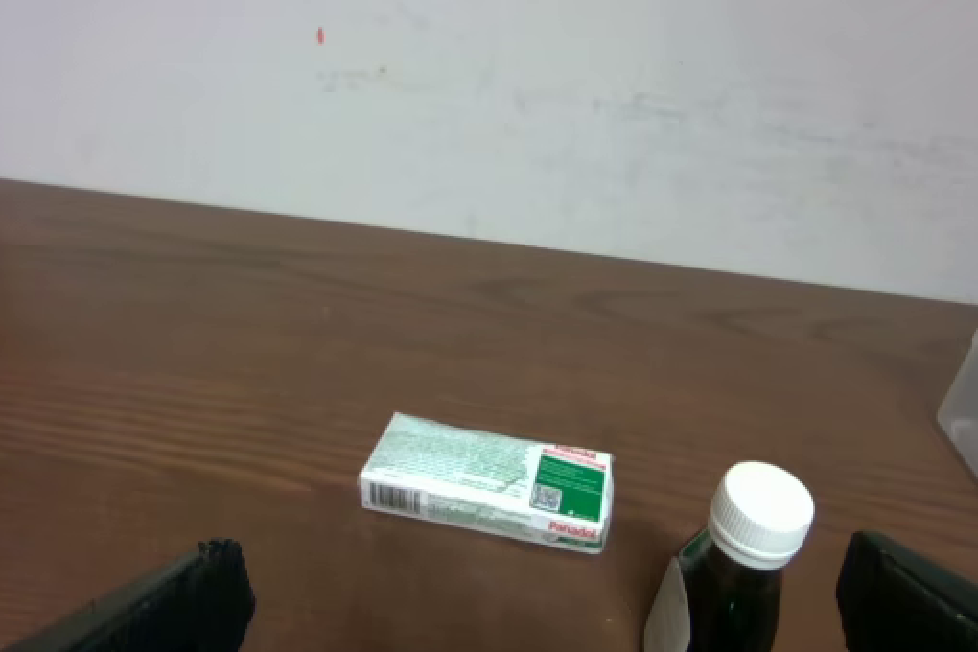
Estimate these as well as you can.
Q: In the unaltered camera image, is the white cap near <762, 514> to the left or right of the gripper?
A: right
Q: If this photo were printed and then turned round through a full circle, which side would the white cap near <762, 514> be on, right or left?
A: right
